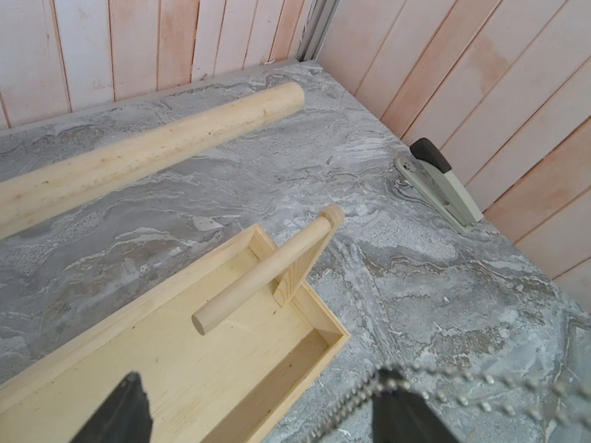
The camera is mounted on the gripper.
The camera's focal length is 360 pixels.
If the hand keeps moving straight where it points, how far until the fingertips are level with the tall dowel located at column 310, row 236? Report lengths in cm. About 17.0 centimeters
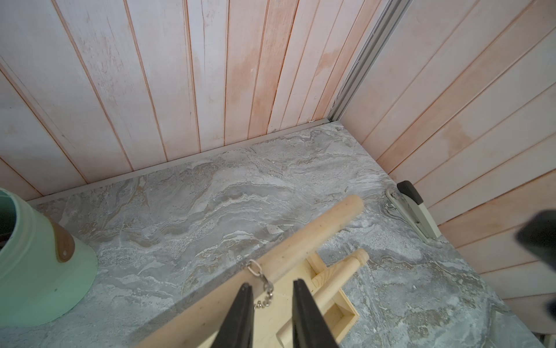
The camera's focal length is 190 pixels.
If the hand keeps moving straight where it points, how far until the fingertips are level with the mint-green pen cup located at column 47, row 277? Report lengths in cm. About 8.0 centimeters
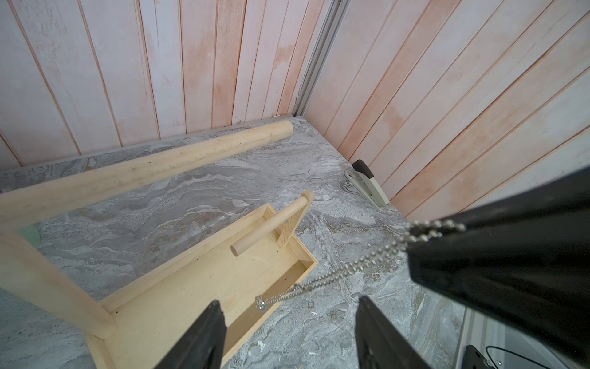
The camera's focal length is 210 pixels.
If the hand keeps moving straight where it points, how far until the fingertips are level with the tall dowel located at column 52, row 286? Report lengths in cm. About 3.6 centimeters
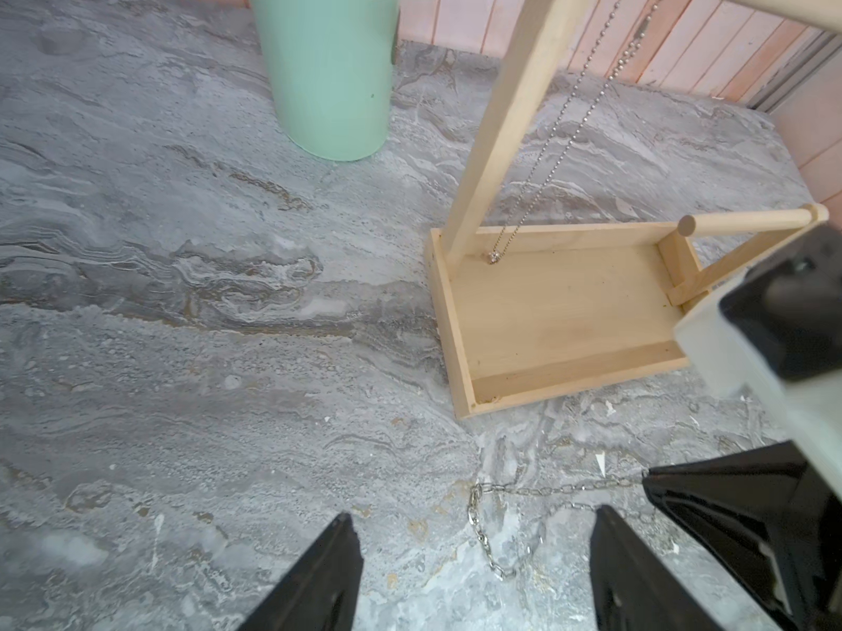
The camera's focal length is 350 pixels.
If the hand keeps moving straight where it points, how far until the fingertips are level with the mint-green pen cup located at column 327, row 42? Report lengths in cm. About 23.9 centimeters
